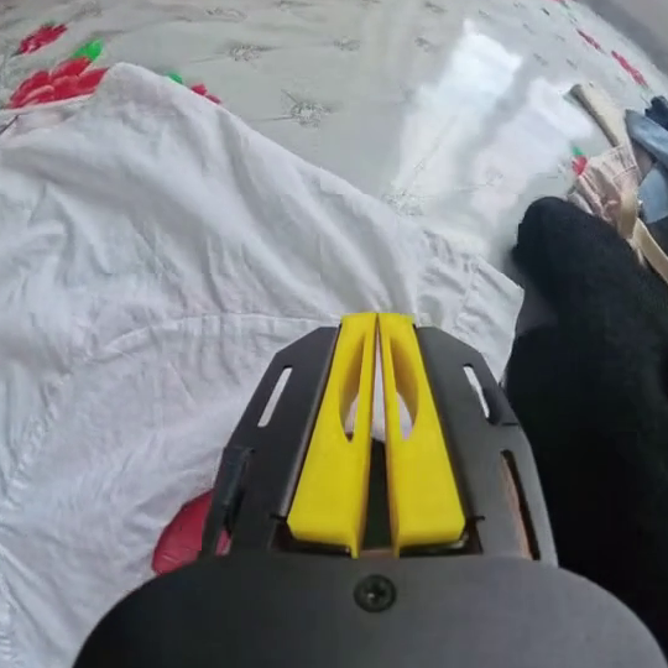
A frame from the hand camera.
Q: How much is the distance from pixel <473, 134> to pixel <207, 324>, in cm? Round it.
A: 36 cm
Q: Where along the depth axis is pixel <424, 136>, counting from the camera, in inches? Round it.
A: 13 in
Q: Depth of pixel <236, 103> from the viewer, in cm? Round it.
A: 30 cm
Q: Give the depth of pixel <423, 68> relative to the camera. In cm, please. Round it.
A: 37 cm
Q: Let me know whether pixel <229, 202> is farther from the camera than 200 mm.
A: Yes
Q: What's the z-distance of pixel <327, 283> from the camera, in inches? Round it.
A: 11 in
